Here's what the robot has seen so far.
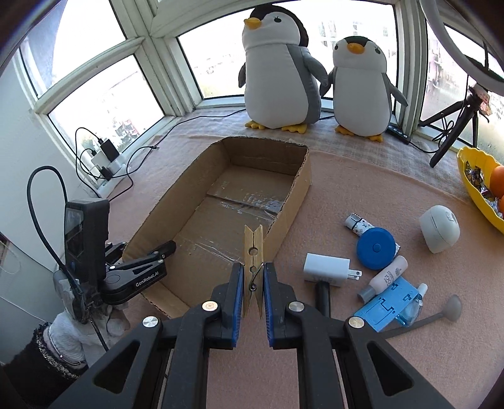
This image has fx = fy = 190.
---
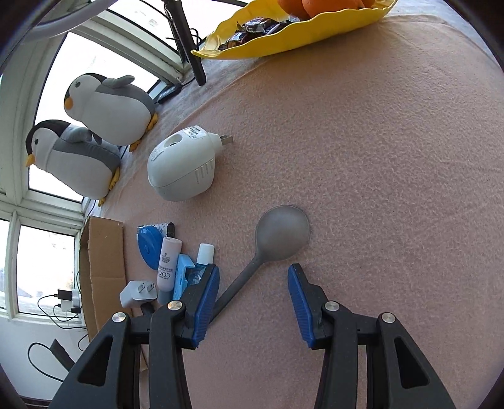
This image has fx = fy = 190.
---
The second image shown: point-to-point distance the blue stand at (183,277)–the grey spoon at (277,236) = 8 cm.
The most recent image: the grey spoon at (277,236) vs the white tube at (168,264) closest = The grey spoon.
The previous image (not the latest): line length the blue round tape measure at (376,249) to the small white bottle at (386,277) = 4 cm.
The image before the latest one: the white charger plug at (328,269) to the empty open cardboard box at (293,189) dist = 9 cm.
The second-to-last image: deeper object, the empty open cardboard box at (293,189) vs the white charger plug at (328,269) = The empty open cardboard box.
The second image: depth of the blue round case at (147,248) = 19 cm.
